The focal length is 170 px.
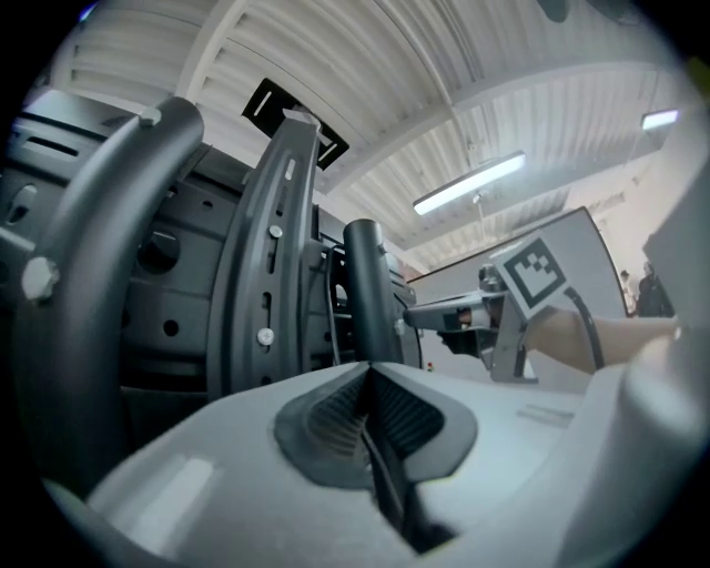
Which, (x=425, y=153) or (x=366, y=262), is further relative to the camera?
(x=425, y=153)

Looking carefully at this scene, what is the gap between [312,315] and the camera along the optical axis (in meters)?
0.140

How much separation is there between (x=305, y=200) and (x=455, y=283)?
3.047 feet

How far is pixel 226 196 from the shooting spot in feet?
0.351

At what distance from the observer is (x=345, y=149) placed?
353mm

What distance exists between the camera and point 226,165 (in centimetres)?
19.9

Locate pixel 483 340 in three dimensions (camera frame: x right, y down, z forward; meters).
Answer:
(0.147, 0.068, 0.165)

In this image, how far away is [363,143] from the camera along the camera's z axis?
3.840 feet

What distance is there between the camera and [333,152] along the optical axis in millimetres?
360

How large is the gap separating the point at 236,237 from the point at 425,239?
106.57 inches

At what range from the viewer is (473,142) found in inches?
43.19

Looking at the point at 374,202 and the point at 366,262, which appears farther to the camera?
the point at 374,202

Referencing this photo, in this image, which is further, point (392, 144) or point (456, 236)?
point (456, 236)

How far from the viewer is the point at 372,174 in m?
1.485

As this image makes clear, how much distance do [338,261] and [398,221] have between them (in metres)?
2.258

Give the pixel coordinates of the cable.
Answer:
[383,488]

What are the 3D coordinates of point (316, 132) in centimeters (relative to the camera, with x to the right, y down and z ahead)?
(-7.7, -27.5, 24.1)

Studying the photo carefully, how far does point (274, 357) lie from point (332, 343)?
0.054 meters
